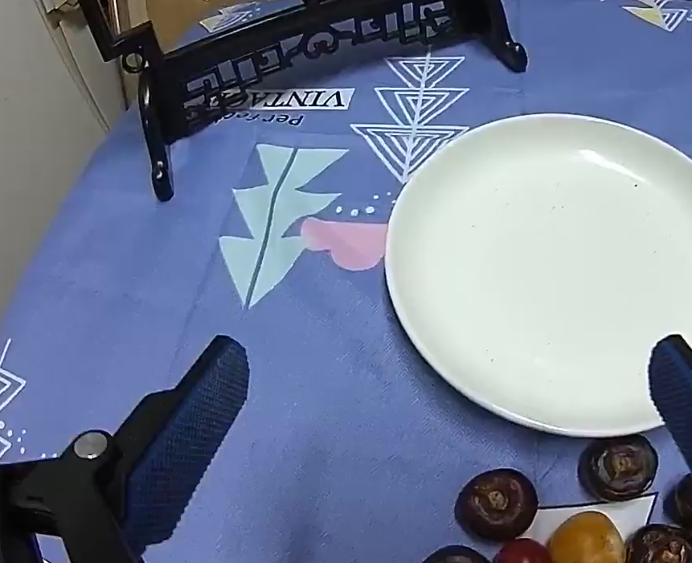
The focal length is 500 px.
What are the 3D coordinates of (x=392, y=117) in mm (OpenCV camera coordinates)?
(41, -151, 436)

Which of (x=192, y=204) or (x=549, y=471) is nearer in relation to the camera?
(x=549, y=471)

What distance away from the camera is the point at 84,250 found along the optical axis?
0.413 meters

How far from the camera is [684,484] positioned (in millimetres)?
200

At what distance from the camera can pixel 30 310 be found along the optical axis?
1.264 ft

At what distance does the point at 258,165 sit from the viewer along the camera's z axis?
1.407ft

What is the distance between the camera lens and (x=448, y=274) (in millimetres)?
320

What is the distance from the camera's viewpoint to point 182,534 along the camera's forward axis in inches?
10.52

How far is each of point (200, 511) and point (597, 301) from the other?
285mm

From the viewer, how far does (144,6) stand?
117.7 cm

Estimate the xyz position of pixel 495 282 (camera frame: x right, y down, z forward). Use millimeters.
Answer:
(97, 2, 313)

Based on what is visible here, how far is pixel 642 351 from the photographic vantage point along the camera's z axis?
264mm

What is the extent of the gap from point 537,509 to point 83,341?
34.2 centimetres

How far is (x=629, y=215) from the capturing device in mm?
319

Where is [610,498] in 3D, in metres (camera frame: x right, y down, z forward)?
(0.131, 0.121, 0.217)

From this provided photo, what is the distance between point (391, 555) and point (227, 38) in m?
0.429

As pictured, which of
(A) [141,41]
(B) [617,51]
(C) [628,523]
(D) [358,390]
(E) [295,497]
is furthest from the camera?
(B) [617,51]

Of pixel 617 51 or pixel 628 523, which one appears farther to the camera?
pixel 617 51

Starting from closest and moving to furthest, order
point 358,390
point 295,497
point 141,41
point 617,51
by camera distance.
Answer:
point 295,497, point 358,390, point 141,41, point 617,51

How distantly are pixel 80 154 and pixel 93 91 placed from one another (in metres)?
0.197

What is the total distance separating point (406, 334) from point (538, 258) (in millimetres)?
104

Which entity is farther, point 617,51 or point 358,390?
point 617,51

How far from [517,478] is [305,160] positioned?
306mm
